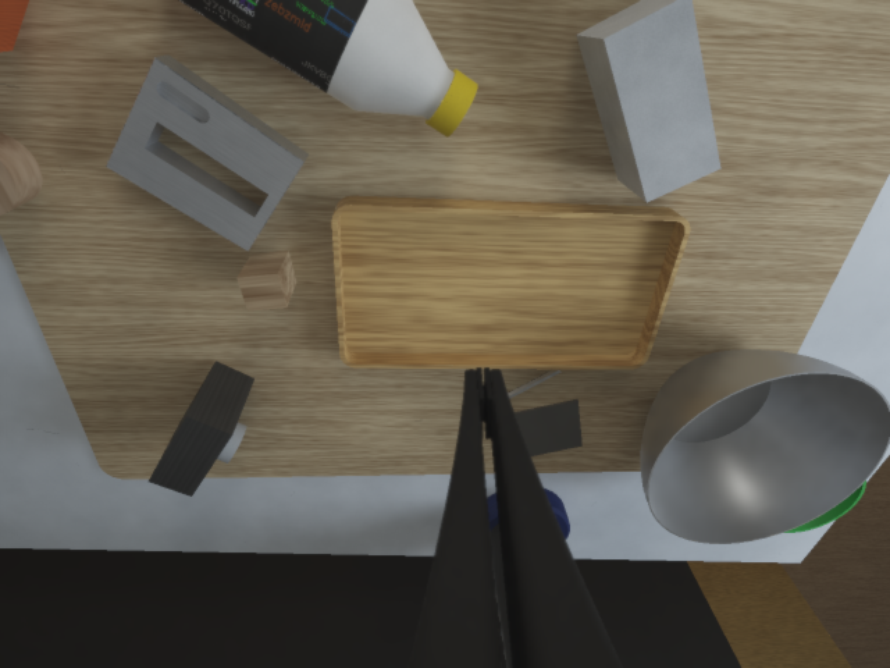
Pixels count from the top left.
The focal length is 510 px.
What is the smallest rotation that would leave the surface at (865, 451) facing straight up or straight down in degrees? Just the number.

80

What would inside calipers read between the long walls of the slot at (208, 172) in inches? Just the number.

0.7

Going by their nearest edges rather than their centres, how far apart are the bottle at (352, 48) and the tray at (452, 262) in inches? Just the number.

1.7

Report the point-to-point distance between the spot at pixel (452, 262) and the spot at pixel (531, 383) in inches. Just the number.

4.8

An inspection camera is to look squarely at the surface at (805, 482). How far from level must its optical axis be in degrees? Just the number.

19

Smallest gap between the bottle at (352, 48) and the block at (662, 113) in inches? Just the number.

2.4

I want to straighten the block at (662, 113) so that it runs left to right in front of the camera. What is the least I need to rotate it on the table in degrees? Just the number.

64

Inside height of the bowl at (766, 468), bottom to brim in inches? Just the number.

3.0

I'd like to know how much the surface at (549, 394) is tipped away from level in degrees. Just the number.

0

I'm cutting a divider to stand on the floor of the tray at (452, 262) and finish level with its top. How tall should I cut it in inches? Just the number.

0.6

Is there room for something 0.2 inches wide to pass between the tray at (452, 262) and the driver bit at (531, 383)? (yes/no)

Yes

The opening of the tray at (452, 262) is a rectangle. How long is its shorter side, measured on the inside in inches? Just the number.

4.4

